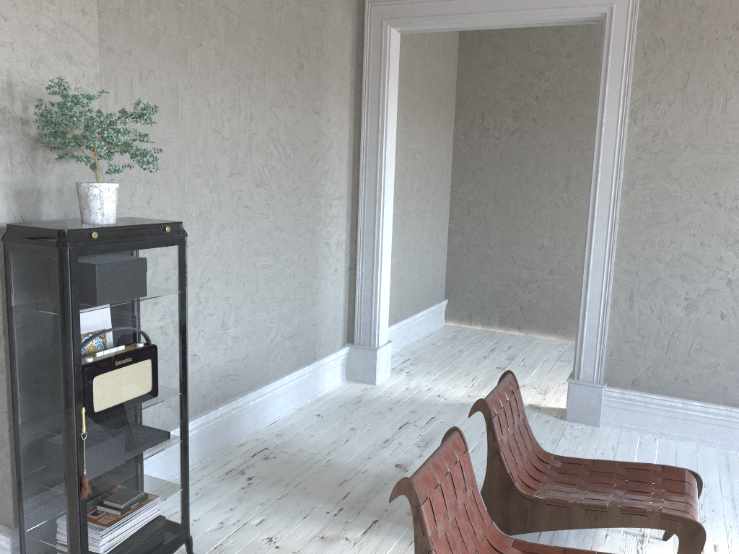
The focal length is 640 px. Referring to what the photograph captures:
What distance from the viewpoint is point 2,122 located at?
2.24 meters

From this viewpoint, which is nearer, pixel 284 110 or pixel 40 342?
pixel 40 342

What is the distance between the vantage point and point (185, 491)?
106 inches

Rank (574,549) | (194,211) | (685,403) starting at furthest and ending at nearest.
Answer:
(685,403) > (194,211) > (574,549)

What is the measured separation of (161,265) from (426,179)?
4.35m

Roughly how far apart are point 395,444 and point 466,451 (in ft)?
5.34

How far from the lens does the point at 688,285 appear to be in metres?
4.17

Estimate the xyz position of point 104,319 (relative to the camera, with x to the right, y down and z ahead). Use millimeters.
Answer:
(-1009, 145, 2202)

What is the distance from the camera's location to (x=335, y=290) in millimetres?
4992

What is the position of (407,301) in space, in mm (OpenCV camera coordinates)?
(103, 248, 6373)

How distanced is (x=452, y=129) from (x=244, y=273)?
386 cm

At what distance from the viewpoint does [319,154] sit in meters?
4.56

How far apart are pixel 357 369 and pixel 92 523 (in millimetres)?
3051

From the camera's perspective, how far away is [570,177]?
21.8 ft

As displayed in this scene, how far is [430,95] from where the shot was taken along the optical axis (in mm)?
6373

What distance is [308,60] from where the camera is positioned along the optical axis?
4310 mm

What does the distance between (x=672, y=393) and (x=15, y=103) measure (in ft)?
13.2

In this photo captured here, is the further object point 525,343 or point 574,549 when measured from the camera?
point 525,343

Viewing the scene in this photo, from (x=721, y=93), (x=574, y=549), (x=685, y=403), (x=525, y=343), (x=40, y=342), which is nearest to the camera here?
(x=40, y=342)

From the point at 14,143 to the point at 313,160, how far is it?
237 cm

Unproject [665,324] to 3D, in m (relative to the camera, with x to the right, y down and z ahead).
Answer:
(1.78, 0.31, 4.25)

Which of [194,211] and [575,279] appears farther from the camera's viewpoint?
[575,279]

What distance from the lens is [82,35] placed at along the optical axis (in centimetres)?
249
